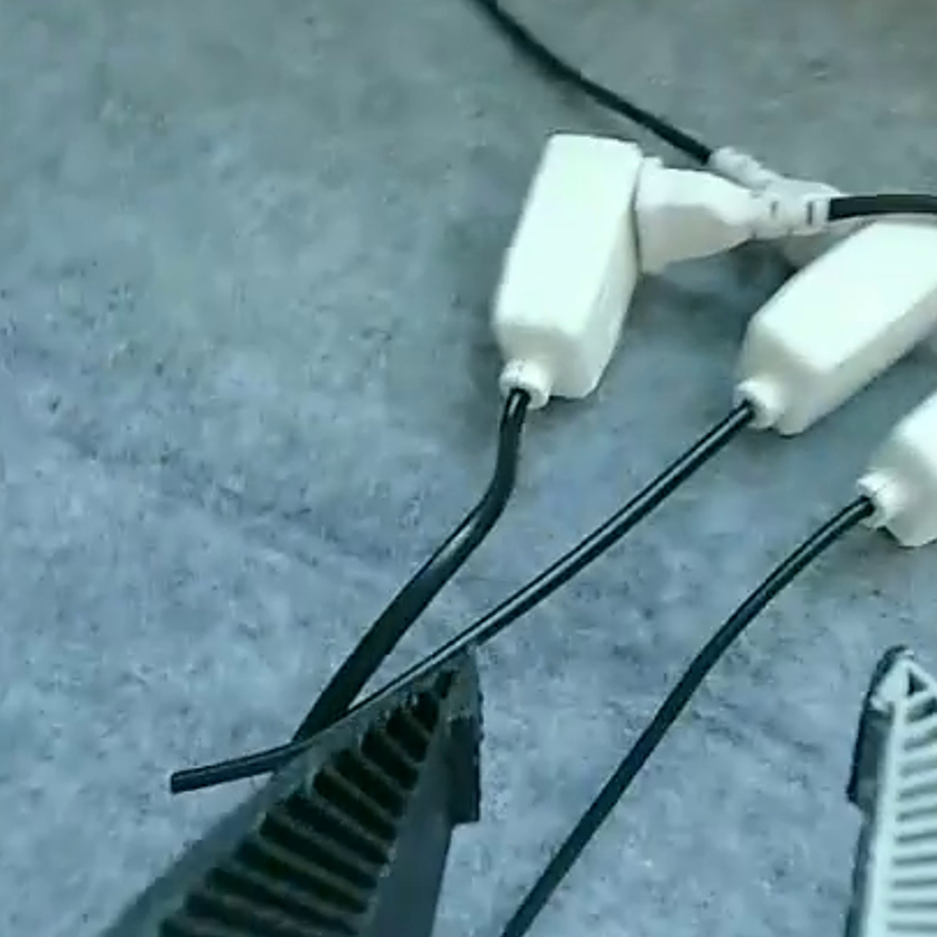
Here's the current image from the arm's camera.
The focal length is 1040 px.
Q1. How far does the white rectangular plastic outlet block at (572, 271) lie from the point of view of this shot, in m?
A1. 0.207 m

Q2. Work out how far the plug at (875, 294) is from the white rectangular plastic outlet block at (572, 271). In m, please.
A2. 0.061 m

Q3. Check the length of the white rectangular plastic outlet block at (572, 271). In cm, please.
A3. 5.9 cm

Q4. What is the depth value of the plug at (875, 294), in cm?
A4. 21.0 cm

